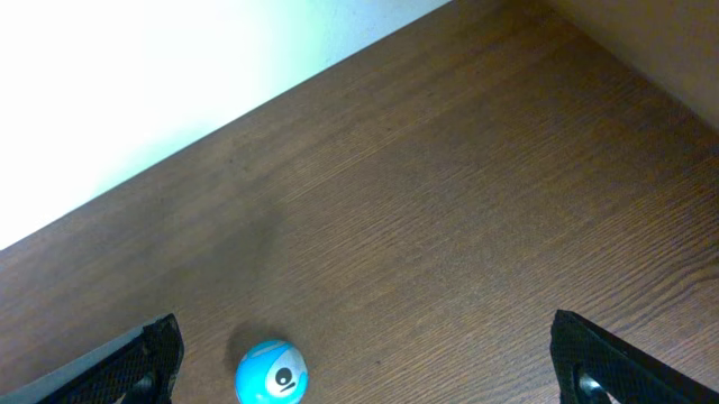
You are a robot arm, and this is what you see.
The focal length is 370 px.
(1) Need to know if the spot at pixel (506, 230) is further from the camera than the spot at pixel (51, 281).
Solution: no
(2) Estimate the distance between the camera and the spot at pixel (378, 233). I need it in cm. Tell me briefly.
Solution: 37.4 cm, roughly.
(3) does the spot at pixel (634, 64) sit further than 100 cm away from the lens
Solution: no
(4) camera to the spot at pixel (366, 216) distance pls
I need it in cm. Tell me briefly.
Solution: That's 38.4 cm.
(5) What's the depth of the spot at pixel (339, 130) in this frame in cm? Tell me briefly.
Solution: Maybe 43.5 cm.
(6) Next, the distance between the spot at pixel (378, 233) and the spot at pixel (339, 130). I need it in cm. Tell me briefly.
Solution: approx 13.9 cm
(7) Say how far the spot at pixel (51, 281) is from the spot at pixel (513, 20). I need it in cm. Tell me briefly.
Solution: ~64.3 cm
(8) In this picture, how far from the camera is the spot at pixel (513, 20) in cm? Tell me briefly.
Solution: The depth is 45.9 cm.
